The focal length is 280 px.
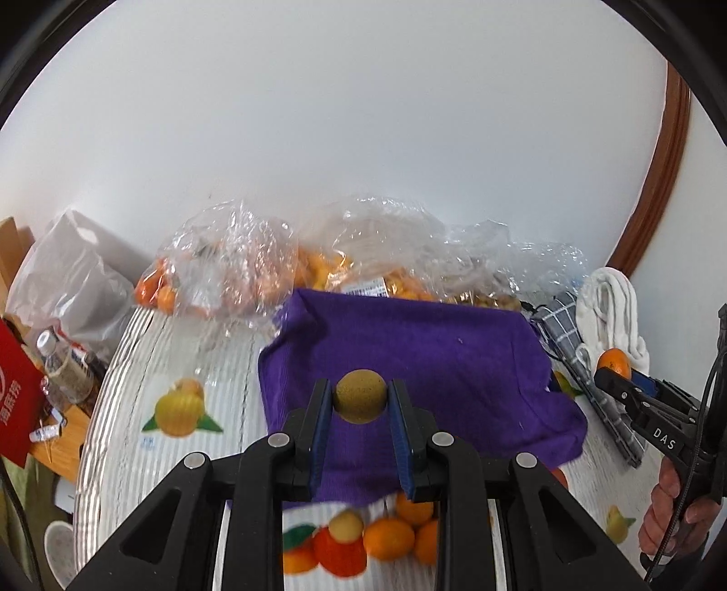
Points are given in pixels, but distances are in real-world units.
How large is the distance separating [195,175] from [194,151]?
3.8cm

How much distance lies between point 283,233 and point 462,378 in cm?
28.0

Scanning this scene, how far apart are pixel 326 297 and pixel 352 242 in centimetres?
7.5

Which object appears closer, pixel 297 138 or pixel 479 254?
pixel 297 138

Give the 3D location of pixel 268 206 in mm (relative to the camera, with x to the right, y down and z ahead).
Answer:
(-129, -155, 363)

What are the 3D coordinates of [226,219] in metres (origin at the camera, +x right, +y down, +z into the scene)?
(-0.157, -0.112, 0.289)

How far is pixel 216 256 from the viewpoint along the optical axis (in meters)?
0.29

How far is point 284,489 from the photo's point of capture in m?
0.06

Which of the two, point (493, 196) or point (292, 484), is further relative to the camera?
point (493, 196)

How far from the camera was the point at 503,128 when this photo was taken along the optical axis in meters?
0.30

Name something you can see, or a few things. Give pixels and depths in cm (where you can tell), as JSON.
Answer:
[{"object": "bottle", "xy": [59, 368]}, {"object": "mandarin", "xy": [614, 362]}, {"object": "purple cloth", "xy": [455, 359], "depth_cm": 33.0}, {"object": "red packet", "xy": [18, 400]}, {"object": "small round tan-brown fruit", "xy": [360, 394], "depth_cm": 11.4}, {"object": "white bag", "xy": [73, 282]}]

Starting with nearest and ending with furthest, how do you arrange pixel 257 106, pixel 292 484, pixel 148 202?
pixel 292 484 → pixel 257 106 → pixel 148 202

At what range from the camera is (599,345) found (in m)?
0.33

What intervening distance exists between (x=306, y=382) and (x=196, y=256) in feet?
0.63

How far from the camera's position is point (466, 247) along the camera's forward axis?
0.37 m

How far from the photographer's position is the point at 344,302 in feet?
1.08

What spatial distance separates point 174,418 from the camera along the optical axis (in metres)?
0.21

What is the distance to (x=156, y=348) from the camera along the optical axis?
26.2cm
